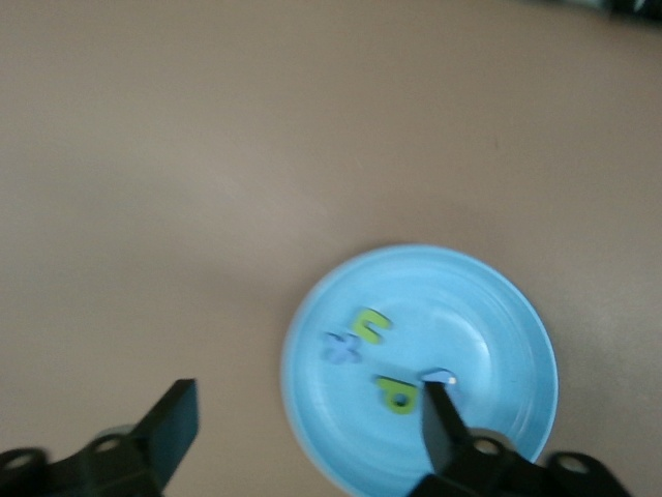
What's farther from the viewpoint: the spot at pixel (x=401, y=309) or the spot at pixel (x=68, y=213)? The spot at pixel (x=68, y=213).
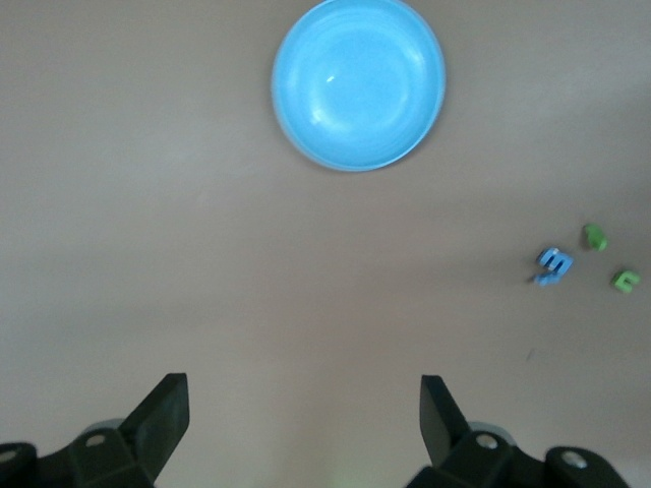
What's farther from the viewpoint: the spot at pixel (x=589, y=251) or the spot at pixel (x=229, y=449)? The spot at pixel (x=229, y=449).
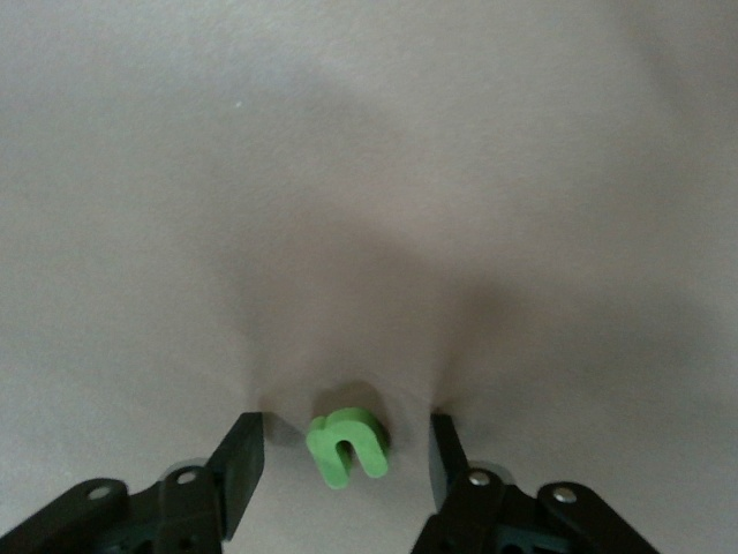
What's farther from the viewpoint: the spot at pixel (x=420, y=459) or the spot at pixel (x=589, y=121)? The spot at pixel (x=420, y=459).
